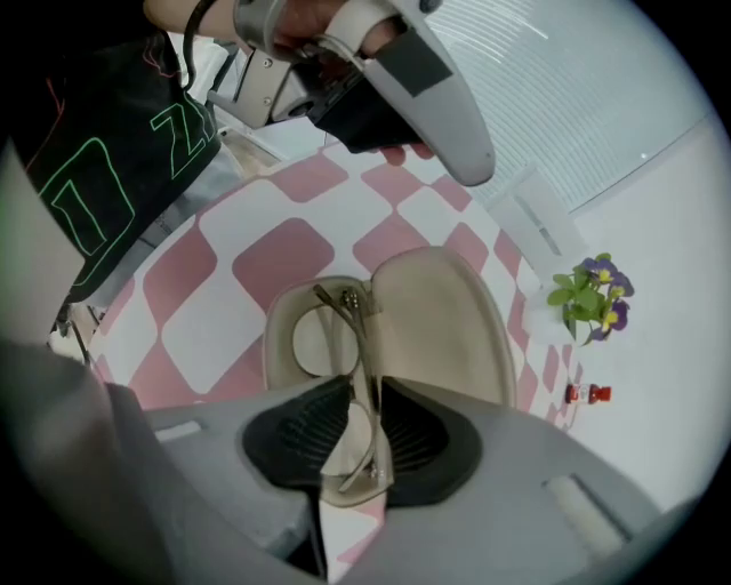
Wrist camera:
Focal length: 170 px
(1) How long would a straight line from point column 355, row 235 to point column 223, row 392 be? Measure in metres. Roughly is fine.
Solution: 0.18m
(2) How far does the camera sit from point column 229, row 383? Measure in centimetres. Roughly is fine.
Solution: 11cm
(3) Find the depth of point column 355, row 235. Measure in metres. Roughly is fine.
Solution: 0.17m
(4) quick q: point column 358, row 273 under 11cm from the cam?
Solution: no
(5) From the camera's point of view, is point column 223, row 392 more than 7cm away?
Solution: yes
